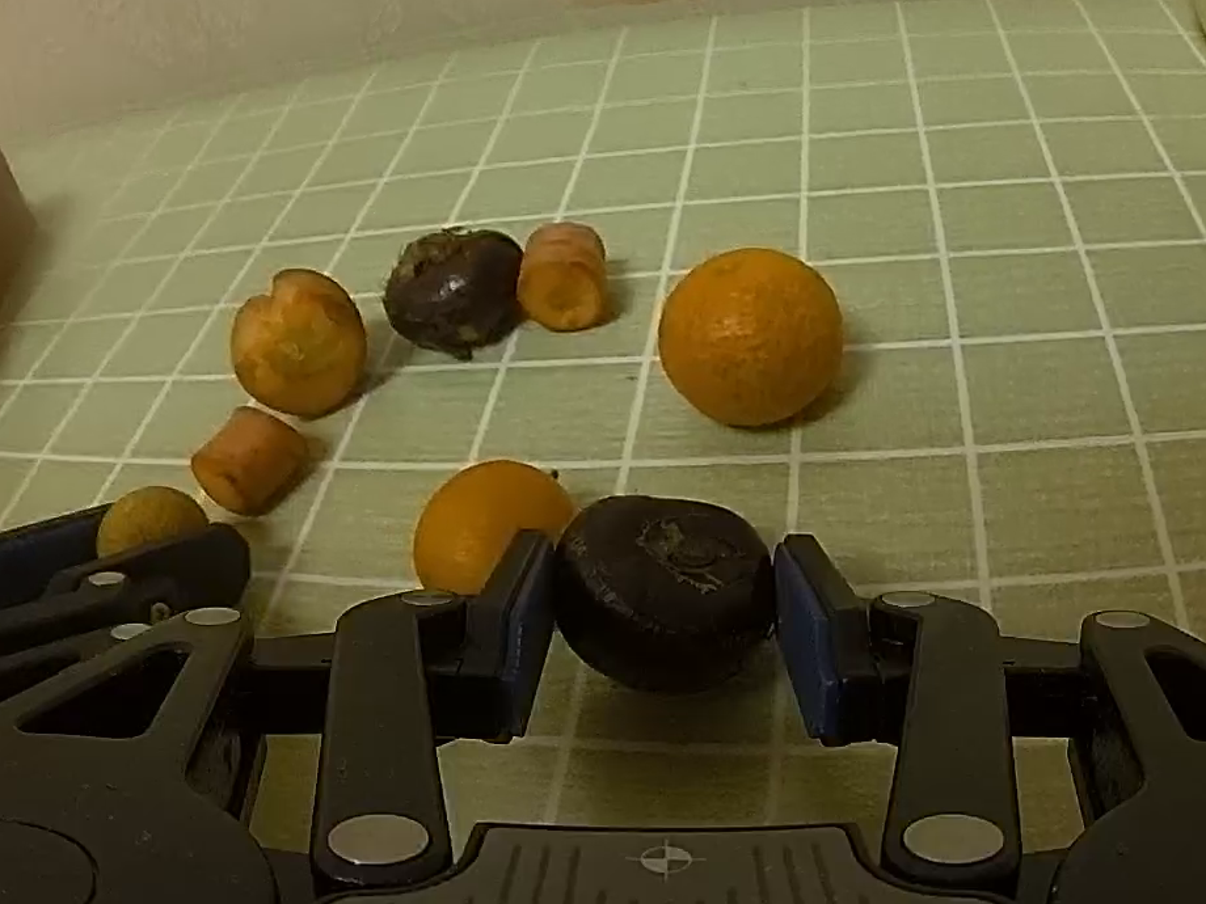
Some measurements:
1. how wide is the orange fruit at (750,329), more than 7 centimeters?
no
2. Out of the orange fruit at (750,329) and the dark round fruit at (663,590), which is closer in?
dark round fruit
